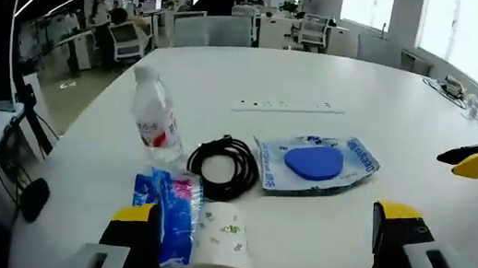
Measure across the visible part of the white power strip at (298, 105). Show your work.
Physical size: about 27.5 cm
Edges: (233, 104), (336, 107)
Size in pixels = sqrt((336 - 233)^2 + (107 - 104)^2) = 103 px
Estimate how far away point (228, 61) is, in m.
0.74
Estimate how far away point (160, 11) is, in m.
2.65
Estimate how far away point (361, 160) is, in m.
0.32
